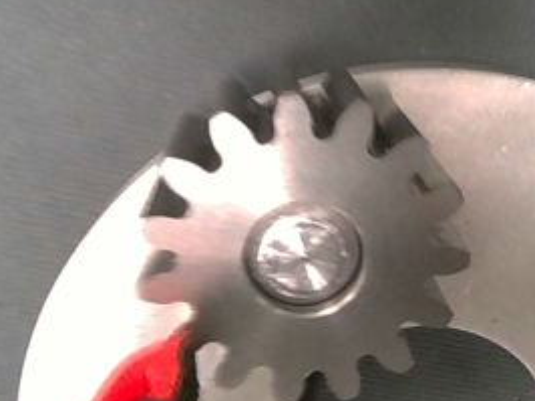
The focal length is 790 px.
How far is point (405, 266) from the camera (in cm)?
10.1
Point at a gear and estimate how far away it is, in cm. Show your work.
Position in the image: (296, 210)
Edge pixels: (198, 333), (417, 135)
Span in pixels = sqrt((417 - 198)**2 + (333 - 135)**2) = 295 px
Actual span ~ 3.8 cm
Depth = focal length * actual span / span in pixels = 790 * 3.8 / 295 = 10.2 cm
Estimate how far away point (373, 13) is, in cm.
12.7
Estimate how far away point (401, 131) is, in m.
0.10
